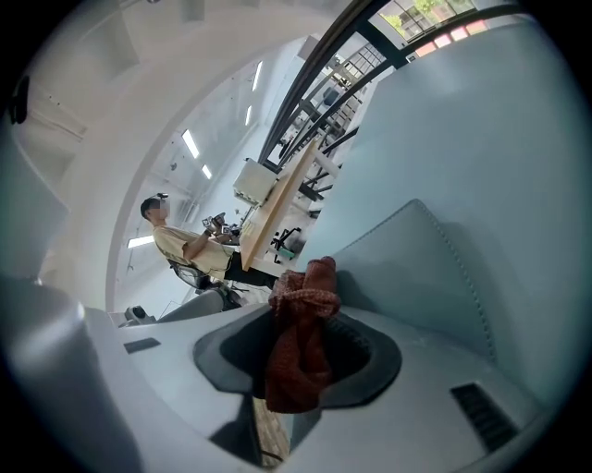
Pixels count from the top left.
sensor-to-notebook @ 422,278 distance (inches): 2.6
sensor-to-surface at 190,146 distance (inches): 99.7
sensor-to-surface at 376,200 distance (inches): 5.6
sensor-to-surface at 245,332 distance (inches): 2.5
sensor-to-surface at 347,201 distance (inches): 7.5
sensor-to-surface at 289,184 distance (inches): 27.6
